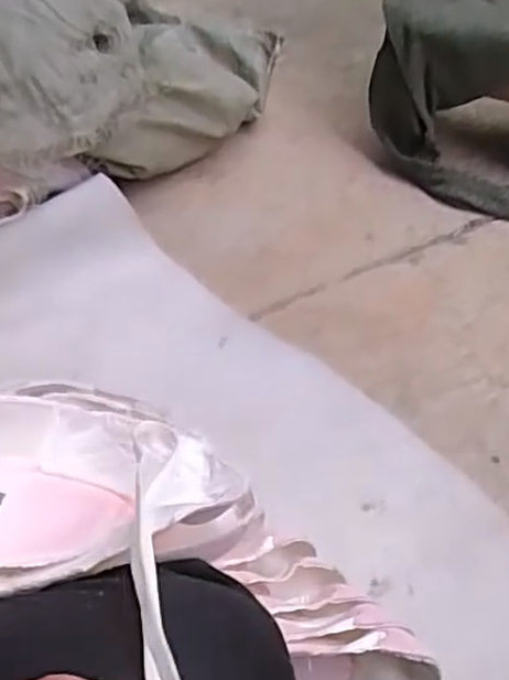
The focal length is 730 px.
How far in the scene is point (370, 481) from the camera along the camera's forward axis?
79.7 centimetres

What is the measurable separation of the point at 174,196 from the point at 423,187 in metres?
0.40

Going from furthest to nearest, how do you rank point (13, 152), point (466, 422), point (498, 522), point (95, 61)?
1. point (95, 61)
2. point (13, 152)
3. point (466, 422)
4. point (498, 522)

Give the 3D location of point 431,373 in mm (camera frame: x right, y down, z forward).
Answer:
(221, 42, 898)

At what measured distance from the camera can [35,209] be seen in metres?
1.09

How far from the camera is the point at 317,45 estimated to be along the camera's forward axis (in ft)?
5.17

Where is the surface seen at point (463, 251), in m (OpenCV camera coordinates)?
(0.310, -0.129, 1.077)

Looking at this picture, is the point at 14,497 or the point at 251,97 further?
the point at 251,97

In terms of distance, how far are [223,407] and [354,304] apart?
250 mm

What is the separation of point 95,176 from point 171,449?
73.7 cm

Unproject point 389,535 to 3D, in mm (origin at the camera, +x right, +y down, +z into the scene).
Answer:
(144, 208, 754)

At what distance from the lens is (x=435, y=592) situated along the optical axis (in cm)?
70.7

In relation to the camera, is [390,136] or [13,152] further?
[390,136]

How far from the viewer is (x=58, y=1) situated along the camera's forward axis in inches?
44.63

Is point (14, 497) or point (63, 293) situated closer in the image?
point (14, 497)

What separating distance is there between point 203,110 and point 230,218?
172 millimetres

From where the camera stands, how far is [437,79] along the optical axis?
112.5 centimetres

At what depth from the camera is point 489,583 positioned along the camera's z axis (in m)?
0.70

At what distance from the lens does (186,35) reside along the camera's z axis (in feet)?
4.14

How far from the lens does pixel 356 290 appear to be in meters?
1.03

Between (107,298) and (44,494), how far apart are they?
0.61 meters

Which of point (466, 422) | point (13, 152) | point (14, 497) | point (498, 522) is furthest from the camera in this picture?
point (13, 152)

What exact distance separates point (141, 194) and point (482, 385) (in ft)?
2.06
